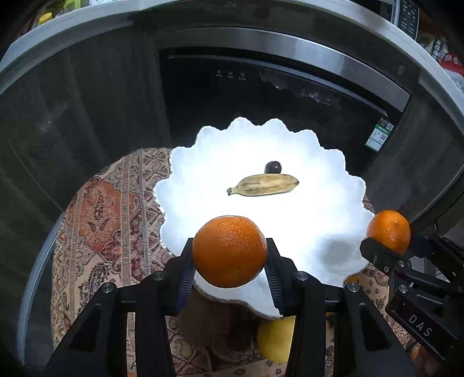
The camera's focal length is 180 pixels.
> What length does the small banana have? Reply in plain English.
Taking its longest dimension, the small banana measures about 106 millimeters.
> The orange located at x=229, y=249 width? Reply in plain English.
For the orange located at x=229, y=249, the width is 42 millimeters.
> i wonder if the small banana is wider than 18 millimeters
Yes or no?
Yes
> Compare the orange located at x=229, y=249 with the white plate: which one is closer to the camera? Reply in plain English.
The nearer to the camera, of the orange located at x=229, y=249 and the white plate, is the orange.
